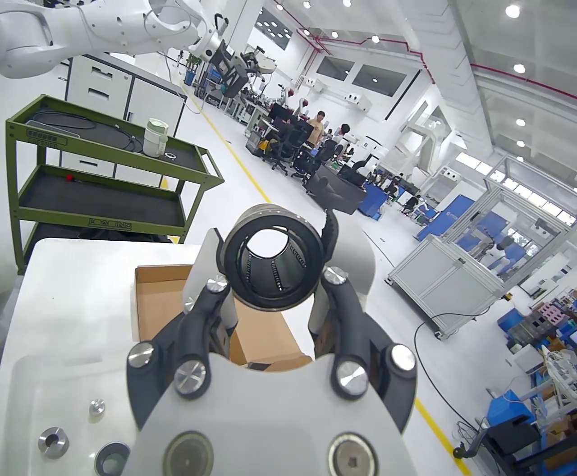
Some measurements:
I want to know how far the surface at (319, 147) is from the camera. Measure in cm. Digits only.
474.0
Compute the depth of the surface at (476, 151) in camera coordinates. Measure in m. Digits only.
6.373
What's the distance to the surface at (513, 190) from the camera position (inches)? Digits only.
87.9
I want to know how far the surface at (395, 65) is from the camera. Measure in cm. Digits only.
590.1
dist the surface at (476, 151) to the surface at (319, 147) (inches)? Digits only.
219.9
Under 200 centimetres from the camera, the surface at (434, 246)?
No
